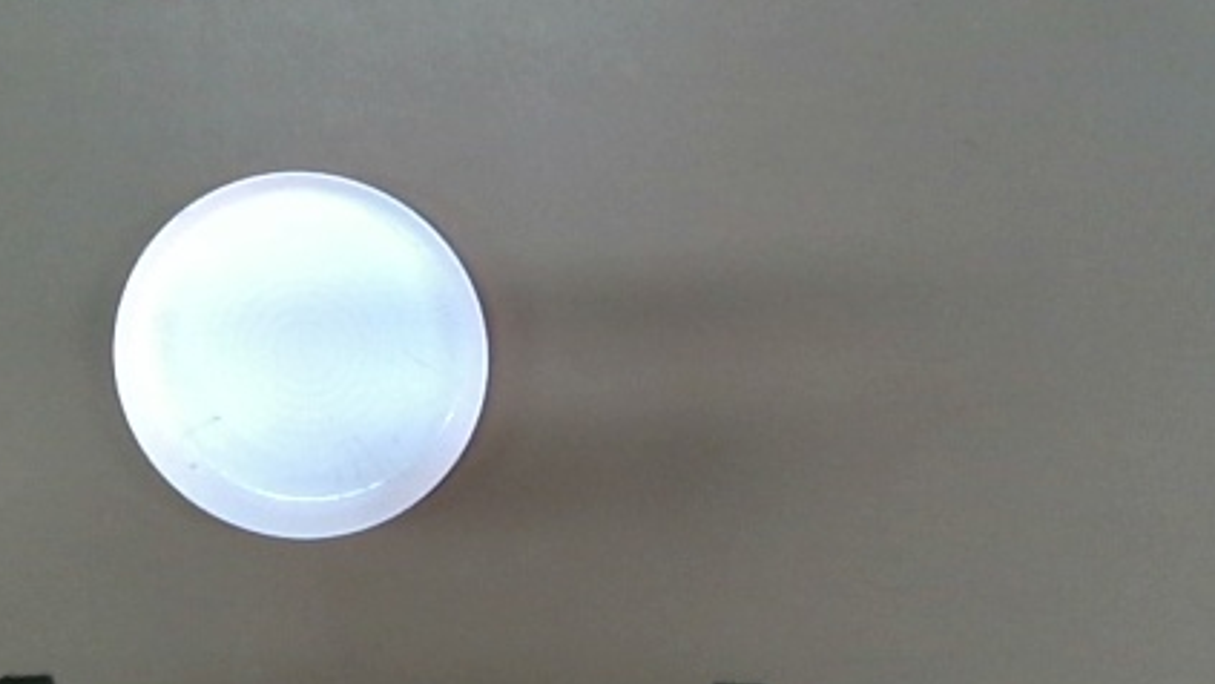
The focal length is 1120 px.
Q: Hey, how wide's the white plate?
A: I'd put it at 0.186 m.
